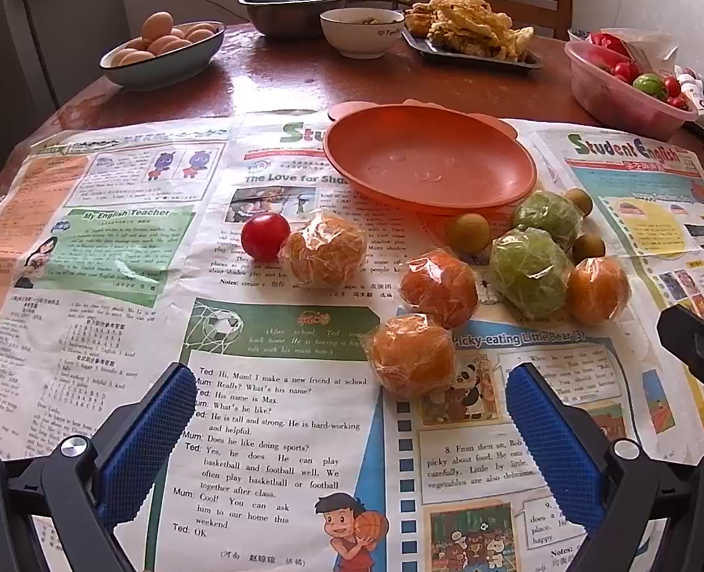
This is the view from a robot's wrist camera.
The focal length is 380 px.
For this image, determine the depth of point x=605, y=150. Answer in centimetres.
32 centimetres
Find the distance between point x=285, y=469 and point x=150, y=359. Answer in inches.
4 inches
